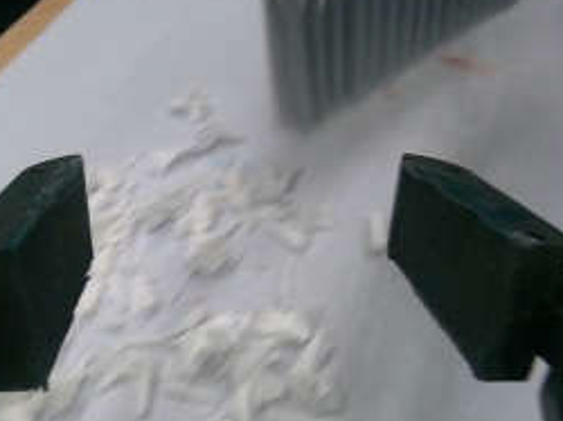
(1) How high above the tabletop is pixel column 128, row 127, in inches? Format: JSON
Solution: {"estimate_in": 0.0}
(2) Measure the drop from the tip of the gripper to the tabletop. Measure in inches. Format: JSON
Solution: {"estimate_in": 4.7}
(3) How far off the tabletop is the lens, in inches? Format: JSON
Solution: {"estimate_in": 7.8}
